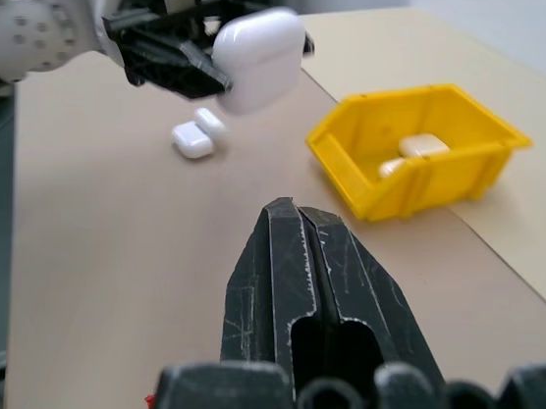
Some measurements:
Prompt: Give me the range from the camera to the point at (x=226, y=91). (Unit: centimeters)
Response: roughly 21 cm

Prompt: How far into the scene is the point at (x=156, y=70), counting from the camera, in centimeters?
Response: roughly 22 cm

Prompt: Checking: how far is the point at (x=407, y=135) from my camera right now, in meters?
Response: roughly 0.44 m

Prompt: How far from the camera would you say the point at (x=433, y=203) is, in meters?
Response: roughly 0.38 m

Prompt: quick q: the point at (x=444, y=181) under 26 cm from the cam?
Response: no

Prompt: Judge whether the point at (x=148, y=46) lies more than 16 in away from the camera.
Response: no

